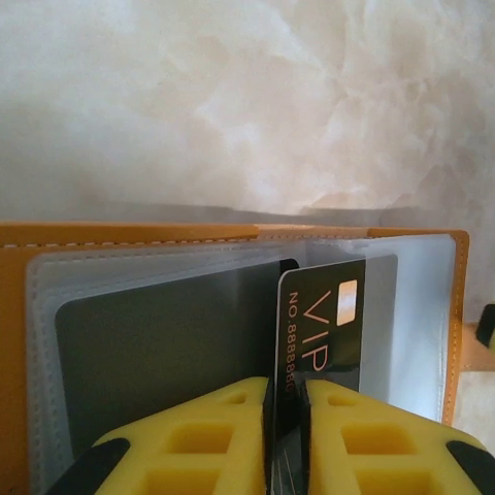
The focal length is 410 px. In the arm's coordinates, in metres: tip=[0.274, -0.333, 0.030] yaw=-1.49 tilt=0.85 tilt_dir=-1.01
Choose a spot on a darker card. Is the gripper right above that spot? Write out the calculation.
Darker card: at (167, 361)
Where the gripper would land: (287, 398)
Offset right in the picture ~ -0.025 m
Offset up in the picture ~ 0.013 m
Picture right, in the arm's axes = (cos(yaw), sin(yaw)) = (cos(-1.49), sin(-1.49)) = (0.081, -0.997)
Picture up, in the arm's axes = (-sin(yaw), cos(yaw)) = (0.997, 0.081)
Move = offset right * picture right + offset up * picture up = -0.025 * (0.081, -0.997) + 0.013 * (0.997, 0.081) = (0.011, 0.026) m
Target = tip + move = (0.274, -0.333) + (0.011, 0.026) = (0.285, -0.307) m
Length of the move = sqrt(0.011**2 + 0.026**2) = 0.028 m
Lined up (within 0.02 m)? 0.028 >= 0.02, so no
